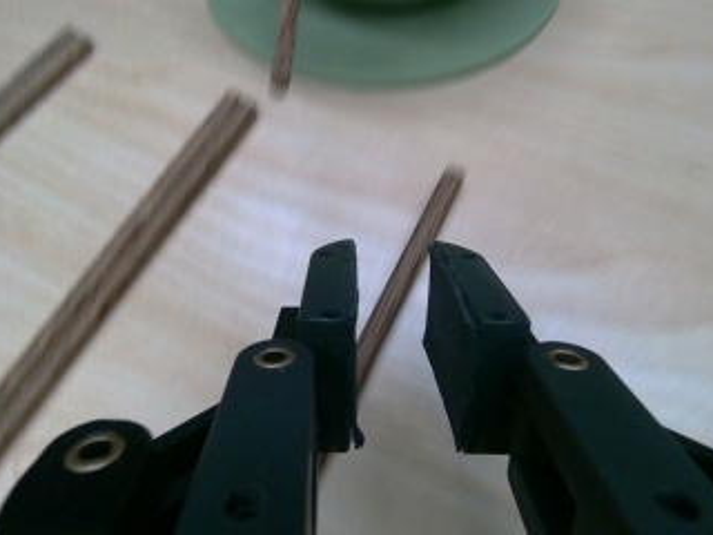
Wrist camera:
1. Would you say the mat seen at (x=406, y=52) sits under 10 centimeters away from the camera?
no
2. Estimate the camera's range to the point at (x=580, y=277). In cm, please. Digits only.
14.7
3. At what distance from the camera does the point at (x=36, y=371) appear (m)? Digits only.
0.138
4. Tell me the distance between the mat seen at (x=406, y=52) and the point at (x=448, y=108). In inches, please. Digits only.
1.2
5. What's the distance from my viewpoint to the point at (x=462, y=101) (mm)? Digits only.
181
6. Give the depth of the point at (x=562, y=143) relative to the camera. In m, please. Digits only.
0.170
